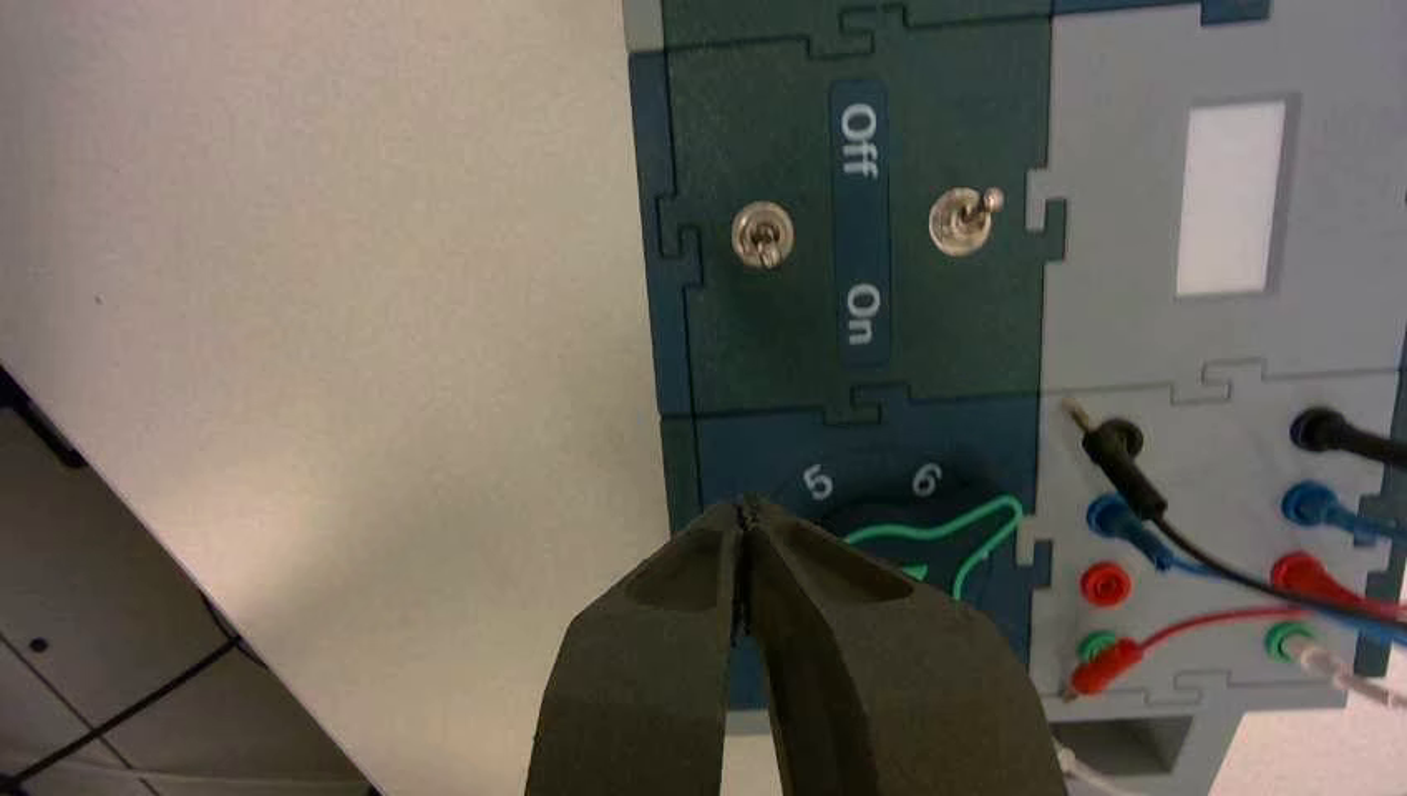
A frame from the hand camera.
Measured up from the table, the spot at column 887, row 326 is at 0.087 m.
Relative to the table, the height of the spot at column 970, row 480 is 0.087 m.
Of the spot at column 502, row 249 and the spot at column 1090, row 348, the spot at column 1090, row 348 is higher.
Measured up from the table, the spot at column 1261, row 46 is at 0.086 m.
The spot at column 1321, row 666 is 0.088 m above the table.
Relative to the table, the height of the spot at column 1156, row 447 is 0.087 m.
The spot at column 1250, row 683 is 0.088 m above the table.
